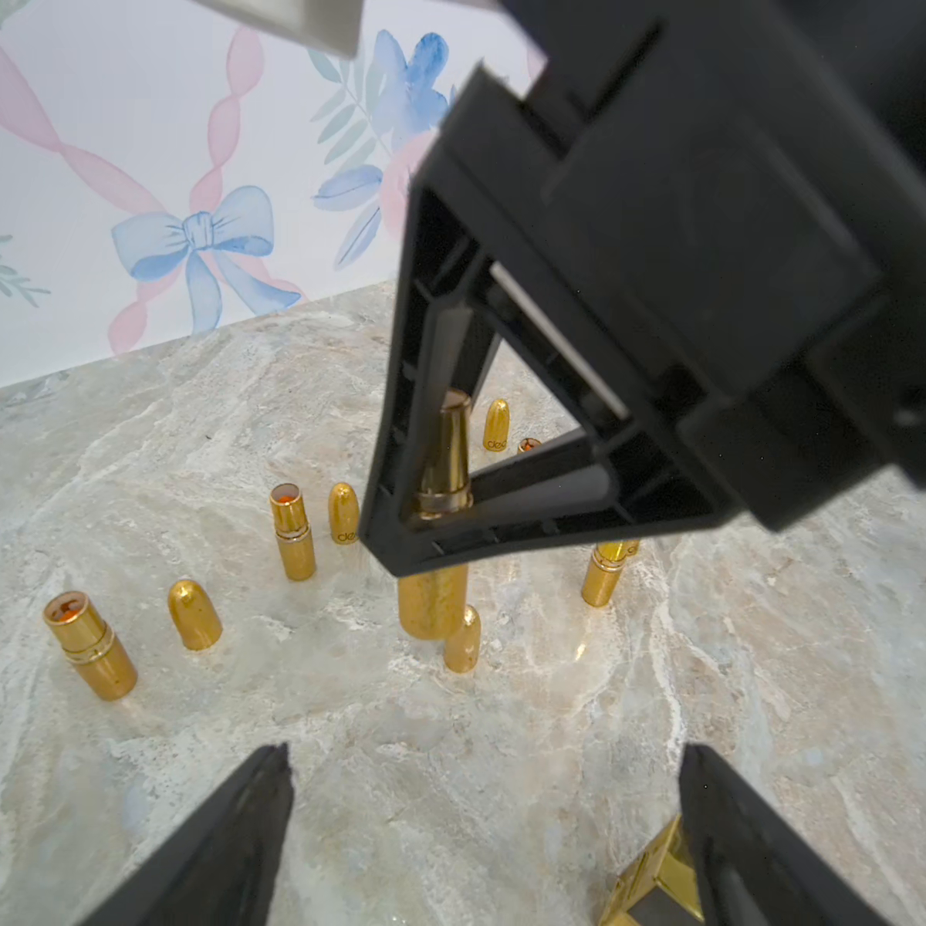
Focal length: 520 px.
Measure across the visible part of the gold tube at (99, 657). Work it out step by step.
True size ~ 5.8 cm
Edge pixels: (55, 598), (126, 694)
Size in the image = sqrt((126 - 55)**2 + (694 - 598)**2) = 119 px
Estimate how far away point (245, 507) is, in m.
0.352
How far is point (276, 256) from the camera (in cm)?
54.2
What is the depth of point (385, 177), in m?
0.584
